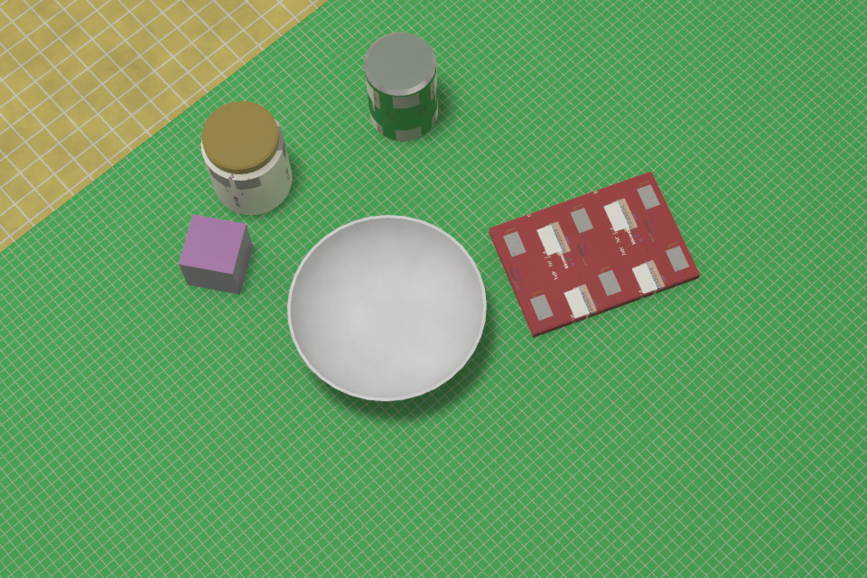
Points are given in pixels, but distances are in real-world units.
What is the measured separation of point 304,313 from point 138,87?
3.389 ft

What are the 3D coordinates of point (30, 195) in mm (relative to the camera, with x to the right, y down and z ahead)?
(-620, -144, 2461)

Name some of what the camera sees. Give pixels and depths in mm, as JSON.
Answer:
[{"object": "bowl", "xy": [386, 308], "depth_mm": 1642}, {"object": "jar", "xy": [246, 158], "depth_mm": 1591}]

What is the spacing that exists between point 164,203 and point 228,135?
0.14 metres

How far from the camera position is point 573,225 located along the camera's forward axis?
1665 mm

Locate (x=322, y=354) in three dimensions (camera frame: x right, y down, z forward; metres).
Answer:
(-0.111, 0.066, 1.607)

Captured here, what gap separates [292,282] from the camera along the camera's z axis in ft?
5.24

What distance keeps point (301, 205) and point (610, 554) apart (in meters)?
0.49

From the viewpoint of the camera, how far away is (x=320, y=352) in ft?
5.27

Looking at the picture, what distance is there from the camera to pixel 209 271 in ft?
5.28

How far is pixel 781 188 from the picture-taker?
5.536 ft

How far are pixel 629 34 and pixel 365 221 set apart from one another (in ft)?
1.25

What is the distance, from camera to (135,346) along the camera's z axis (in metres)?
1.64

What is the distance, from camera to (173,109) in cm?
251.1

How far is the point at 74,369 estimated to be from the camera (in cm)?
162.9
